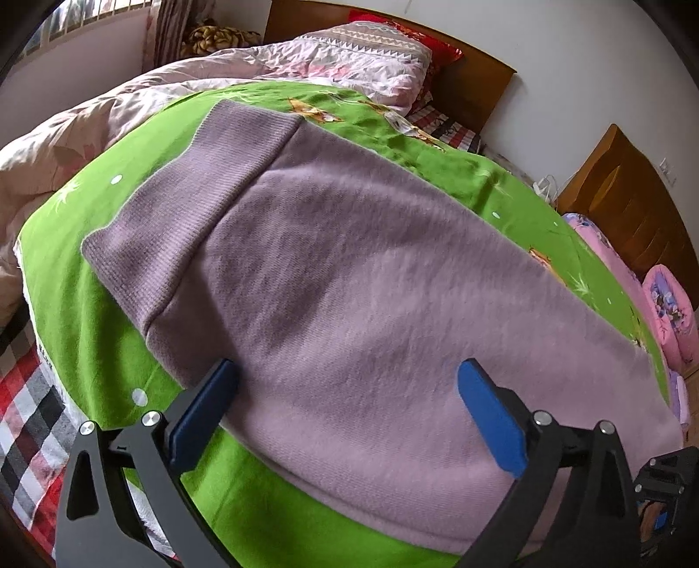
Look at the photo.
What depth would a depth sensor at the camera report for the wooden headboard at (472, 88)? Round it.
Roughly 39 inches.
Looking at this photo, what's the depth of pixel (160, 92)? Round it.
Roughly 12 inches.
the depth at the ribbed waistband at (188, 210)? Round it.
Roughly 4 inches.
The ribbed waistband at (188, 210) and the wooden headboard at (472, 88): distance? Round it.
Roughly 59 inches.
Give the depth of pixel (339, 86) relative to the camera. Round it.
Roughly 26 inches.
